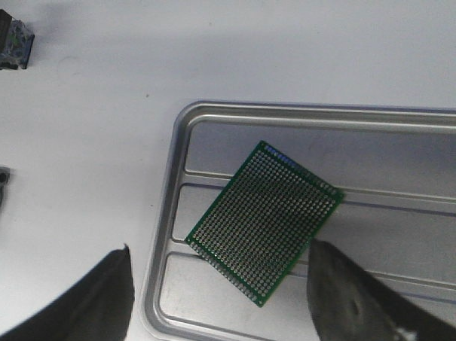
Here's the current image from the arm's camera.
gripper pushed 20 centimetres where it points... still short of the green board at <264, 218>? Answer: no
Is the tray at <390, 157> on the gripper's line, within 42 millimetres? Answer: no
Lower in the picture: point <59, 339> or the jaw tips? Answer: point <59, 339>
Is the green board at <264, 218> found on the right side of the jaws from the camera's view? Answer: yes
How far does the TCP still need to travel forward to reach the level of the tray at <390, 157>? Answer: 10.7 centimetres
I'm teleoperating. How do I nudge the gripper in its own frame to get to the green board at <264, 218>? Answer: 2.7 centimetres to the right, 3.4 centimetres down, 10.2 centimetres forward
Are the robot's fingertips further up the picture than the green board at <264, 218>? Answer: no
